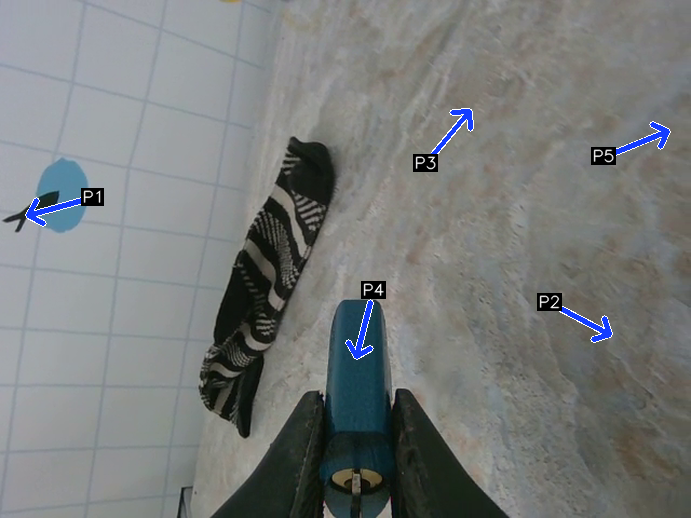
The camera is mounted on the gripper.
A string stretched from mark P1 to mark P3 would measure 51.9cm.
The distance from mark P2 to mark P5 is 4.6cm.
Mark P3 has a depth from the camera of 15.1cm.
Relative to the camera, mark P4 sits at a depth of 9.1cm.
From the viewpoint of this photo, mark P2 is 9.6cm away.
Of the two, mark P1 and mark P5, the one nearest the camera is mark P5.
